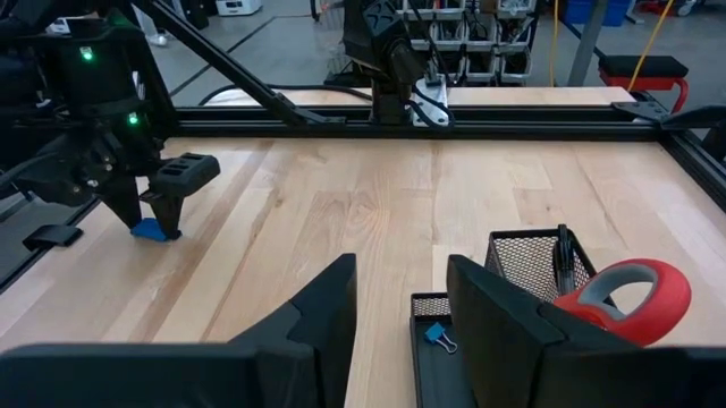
Which half of the frame is the worse place to drop a tool that must not touch the red-handled scissors, right or left?
Right

Suppose someone pokes the red-handled scissors so it slides left in the picture; does it go away from the centre or toward the centre of the frame?
Toward the centre

